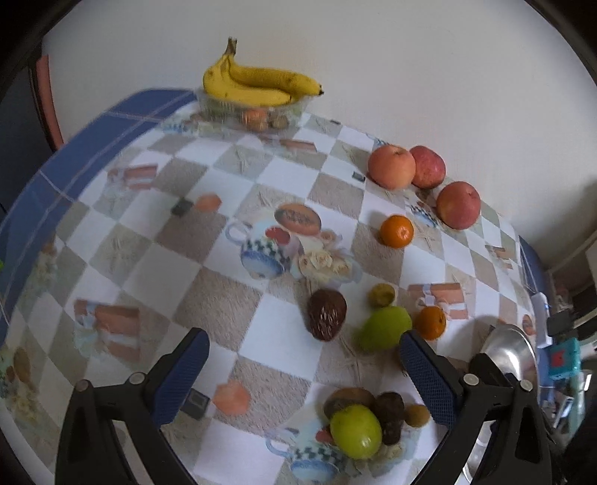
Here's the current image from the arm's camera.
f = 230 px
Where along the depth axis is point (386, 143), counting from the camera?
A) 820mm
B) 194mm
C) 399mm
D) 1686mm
C)
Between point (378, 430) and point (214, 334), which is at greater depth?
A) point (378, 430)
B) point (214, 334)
B)
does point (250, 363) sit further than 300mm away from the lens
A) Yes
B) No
B)
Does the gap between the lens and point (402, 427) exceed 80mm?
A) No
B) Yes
B)
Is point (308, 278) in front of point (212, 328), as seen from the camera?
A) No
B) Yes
A)
